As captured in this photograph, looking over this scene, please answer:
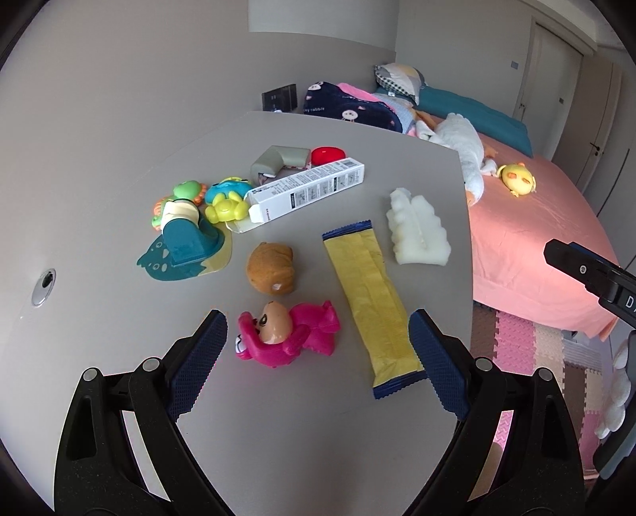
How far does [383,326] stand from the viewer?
155 millimetres

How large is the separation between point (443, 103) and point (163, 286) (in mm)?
2063

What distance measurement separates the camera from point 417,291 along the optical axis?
0.197 meters

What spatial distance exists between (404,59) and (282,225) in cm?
301.9

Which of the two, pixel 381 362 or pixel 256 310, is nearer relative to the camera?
pixel 381 362

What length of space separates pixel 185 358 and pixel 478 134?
2057 mm

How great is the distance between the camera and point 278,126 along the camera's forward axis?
446 millimetres

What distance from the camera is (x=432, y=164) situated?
0.361 meters

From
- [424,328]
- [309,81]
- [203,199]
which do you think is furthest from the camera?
[309,81]

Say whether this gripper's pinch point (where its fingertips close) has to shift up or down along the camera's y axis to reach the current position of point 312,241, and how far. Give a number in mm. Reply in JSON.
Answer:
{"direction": "up", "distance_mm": 46}

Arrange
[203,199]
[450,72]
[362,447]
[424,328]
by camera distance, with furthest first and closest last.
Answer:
[450,72] > [203,199] > [362,447] > [424,328]

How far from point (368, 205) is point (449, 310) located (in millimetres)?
145

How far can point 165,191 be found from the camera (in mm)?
288

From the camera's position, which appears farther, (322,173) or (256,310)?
(322,173)

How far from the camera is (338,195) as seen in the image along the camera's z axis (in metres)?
0.283

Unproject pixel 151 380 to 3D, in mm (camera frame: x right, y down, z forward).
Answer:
(-54, 41, 57)

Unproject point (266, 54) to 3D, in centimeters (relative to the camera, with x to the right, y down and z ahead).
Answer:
(-13.8, -51.8, 47.6)

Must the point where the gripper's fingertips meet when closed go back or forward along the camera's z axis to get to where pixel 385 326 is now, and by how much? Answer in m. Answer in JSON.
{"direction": "forward", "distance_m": 0.024}

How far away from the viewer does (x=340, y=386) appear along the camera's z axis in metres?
0.144

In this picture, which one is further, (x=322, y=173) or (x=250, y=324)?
(x=322, y=173)

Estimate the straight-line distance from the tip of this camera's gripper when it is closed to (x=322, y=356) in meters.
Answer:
0.047

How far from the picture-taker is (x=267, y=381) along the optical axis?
0.474 ft

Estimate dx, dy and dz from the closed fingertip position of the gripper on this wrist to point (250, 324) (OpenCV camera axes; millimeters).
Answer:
(-40, 7, 6)

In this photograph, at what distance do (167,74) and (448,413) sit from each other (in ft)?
1.881

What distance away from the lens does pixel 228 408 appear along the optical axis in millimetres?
129

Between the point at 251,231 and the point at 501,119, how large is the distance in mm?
2182

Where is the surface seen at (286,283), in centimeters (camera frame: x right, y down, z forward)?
(-2.5, 2.3, 17.9)
